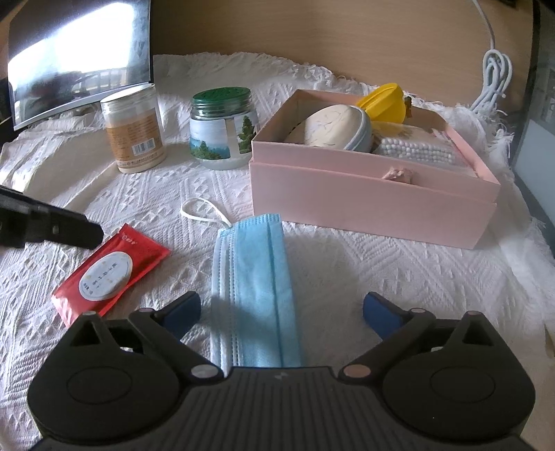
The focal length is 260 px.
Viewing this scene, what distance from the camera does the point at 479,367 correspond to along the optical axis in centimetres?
4.4

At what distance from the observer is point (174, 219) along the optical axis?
217 millimetres

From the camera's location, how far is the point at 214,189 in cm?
25.0

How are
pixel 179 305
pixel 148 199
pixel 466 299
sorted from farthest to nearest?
1. pixel 148 199
2. pixel 466 299
3. pixel 179 305

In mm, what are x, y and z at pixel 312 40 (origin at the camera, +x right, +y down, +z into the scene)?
(51, -302, 319)

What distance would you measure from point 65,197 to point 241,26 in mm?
377

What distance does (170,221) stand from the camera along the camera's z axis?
21.5 centimetres

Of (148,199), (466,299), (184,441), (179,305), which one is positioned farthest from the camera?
(148,199)

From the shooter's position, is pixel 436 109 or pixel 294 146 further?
pixel 436 109

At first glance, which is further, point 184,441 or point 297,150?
point 297,150

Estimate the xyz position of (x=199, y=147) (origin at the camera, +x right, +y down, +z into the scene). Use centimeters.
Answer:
(-8.5, -9.2, 25.7)

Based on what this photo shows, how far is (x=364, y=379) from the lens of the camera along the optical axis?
5.3cm

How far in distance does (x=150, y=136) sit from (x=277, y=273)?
24.8 centimetres

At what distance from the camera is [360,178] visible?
170 millimetres

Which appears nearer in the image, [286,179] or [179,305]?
[179,305]

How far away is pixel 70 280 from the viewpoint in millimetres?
155

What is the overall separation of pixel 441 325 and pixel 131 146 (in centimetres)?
33.2

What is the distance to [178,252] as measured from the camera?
18.7 cm

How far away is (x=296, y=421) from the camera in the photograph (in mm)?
40

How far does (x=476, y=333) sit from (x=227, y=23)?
1.628 feet

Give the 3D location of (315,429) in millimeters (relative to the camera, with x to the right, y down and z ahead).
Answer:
(7, 36, 38)

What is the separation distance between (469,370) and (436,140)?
0.21 m

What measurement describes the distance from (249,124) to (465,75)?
0.34 metres
